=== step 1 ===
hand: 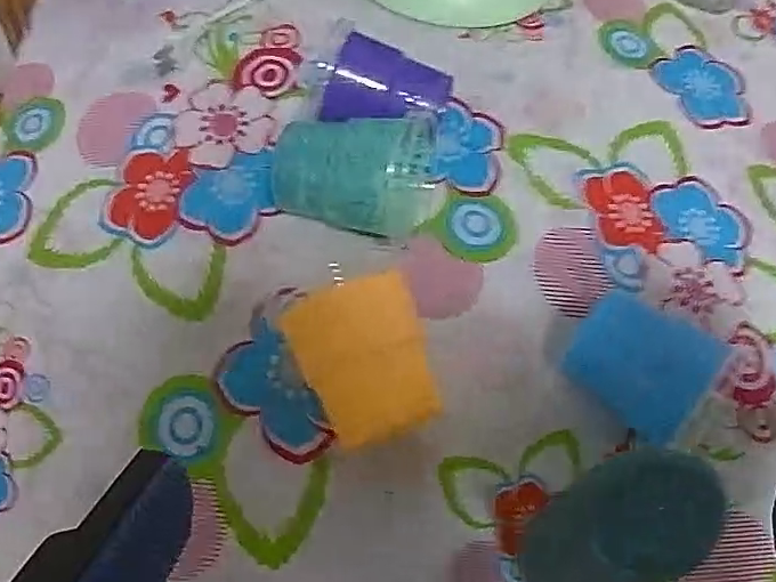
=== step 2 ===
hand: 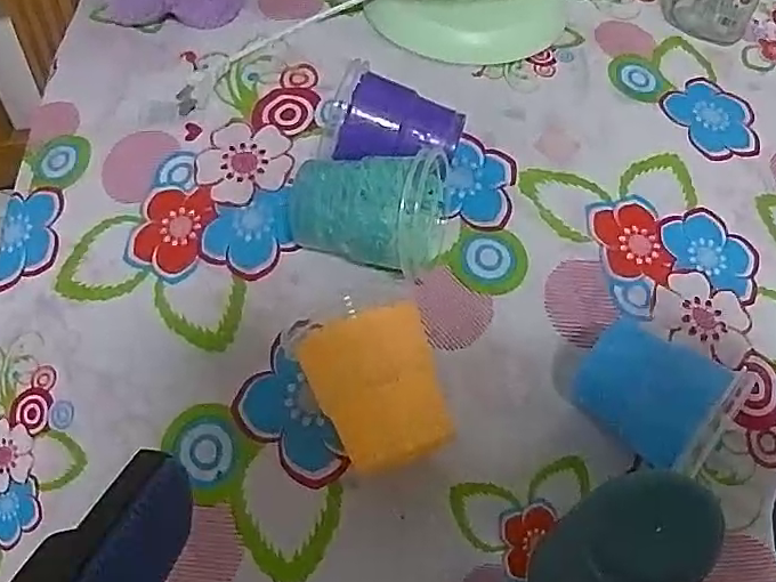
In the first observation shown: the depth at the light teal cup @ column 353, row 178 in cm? 35.6 cm
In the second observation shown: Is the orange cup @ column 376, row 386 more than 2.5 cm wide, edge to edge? yes
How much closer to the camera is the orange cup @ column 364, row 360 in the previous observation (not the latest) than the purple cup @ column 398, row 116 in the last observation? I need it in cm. 11.0 cm
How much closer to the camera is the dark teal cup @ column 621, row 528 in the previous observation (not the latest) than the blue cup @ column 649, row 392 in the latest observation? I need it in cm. 10.2 cm
